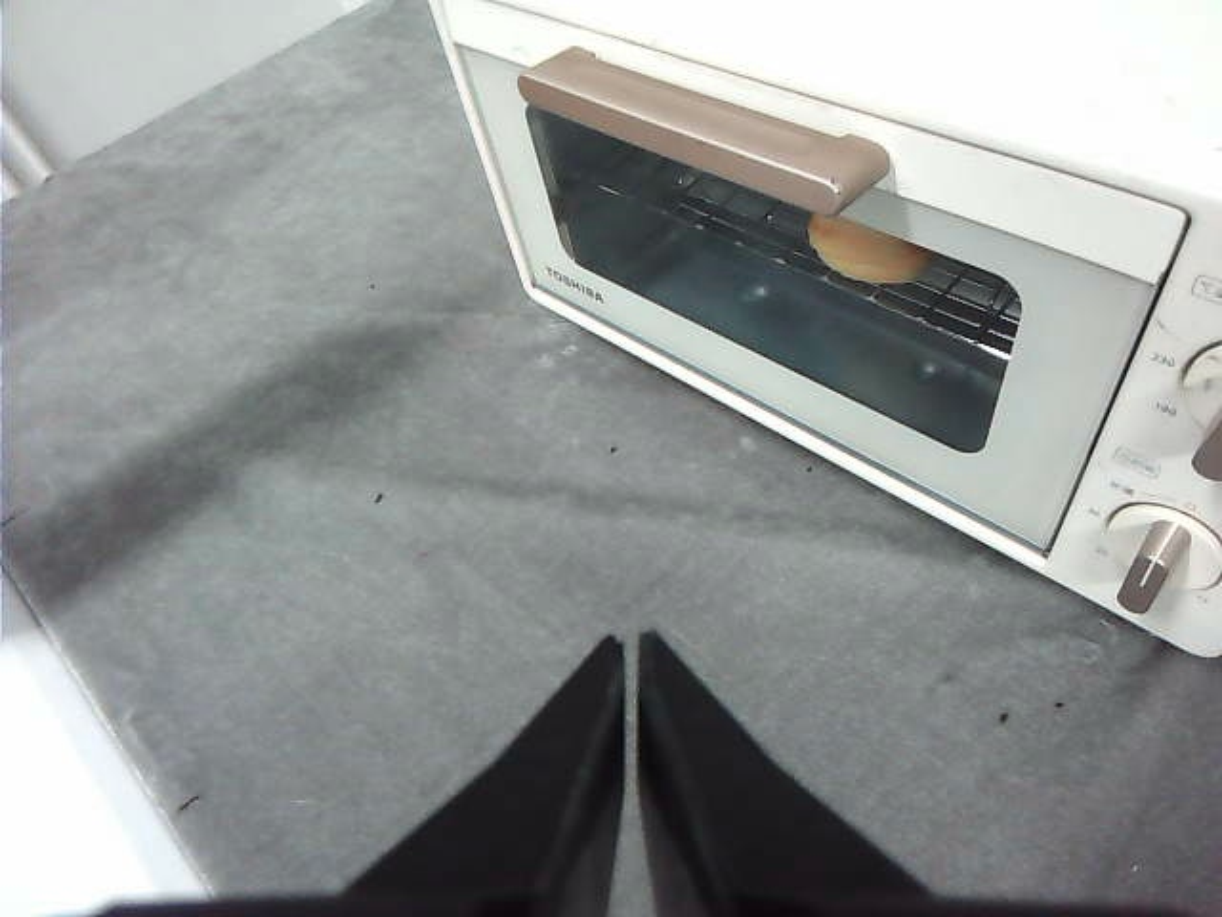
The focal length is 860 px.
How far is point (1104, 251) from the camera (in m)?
0.228
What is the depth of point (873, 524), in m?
0.395
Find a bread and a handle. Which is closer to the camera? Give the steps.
Bread: at (854, 249), depth ≈ 32.9 cm
Handle: at (812, 170), depth ≈ 25.1 cm
Compare the depths: 25.1 < 32.9
Answer: handle
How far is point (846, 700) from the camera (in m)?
0.348
